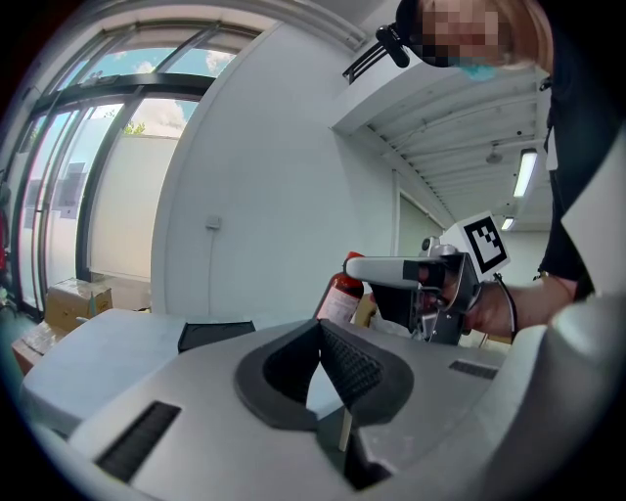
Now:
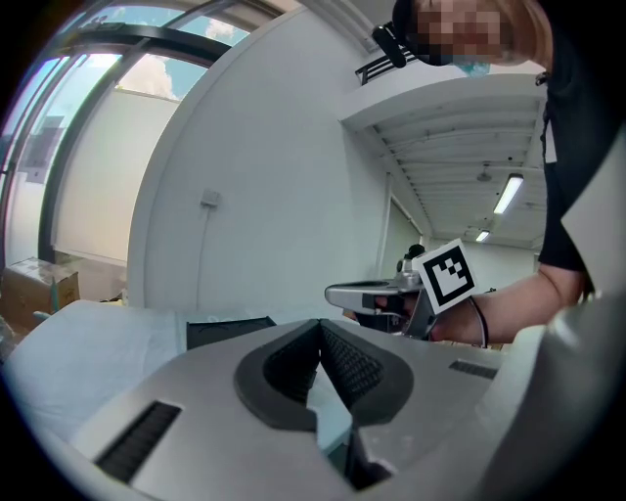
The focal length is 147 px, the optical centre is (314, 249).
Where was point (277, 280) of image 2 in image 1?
[280, 288]
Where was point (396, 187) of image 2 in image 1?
[406, 183]
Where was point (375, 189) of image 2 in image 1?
[379, 189]
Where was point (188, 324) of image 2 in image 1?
[187, 324]
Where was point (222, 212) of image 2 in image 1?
[225, 232]
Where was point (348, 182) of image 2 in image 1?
[347, 187]
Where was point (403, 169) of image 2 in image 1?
[410, 164]
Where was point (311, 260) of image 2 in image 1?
[314, 268]
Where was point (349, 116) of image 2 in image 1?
[339, 121]
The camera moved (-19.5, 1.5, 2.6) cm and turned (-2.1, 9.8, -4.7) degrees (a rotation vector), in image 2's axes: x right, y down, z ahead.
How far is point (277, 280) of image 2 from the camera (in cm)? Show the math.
Same point in image 1: (280, 288)
Lens distortion: small
Corrected for the turn = (280, 288) rotated by (2.1, -9.8, 4.7) degrees = (250, 280)
Parallax in x = 250 - 277 = -27 px
Pixels from centre = 250 - 314 = -64 px
Depth = (focal length * move right - pixels from centre * move ahead) / parallax = (147 * (-19.5) - (-64) * 2.6) / (-27) = (-2866.5 - (-166.4)) / (-27) = -2700.1 / (-27) = 100.0 cm
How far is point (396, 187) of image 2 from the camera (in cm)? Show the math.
Same point in image 1: (406, 183)
Lens distortion: too large to triangulate
Estimated depth ~ 222.5 cm
